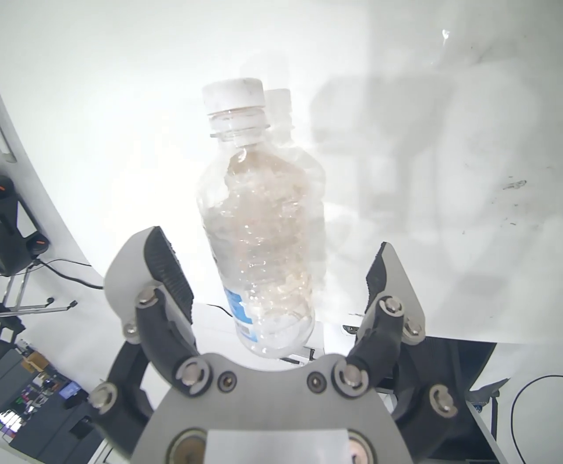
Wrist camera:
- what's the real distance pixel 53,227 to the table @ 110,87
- The distance separating pixel 53,227 and the table @ 110,87 is roughly 166.3 cm.
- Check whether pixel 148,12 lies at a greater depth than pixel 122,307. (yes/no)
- yes
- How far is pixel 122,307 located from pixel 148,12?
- Measured in 3D, the distance from pixel 122,307 to pixel 148,12 is 19.0 cm.
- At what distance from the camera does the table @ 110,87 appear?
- By my estimate, the table @ 110,87 is 16.2 cm from the camera.
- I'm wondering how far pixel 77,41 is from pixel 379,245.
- Measured in 3D, the distance from pixel 379,245 to pixel 77,41 is 29.3 cm.
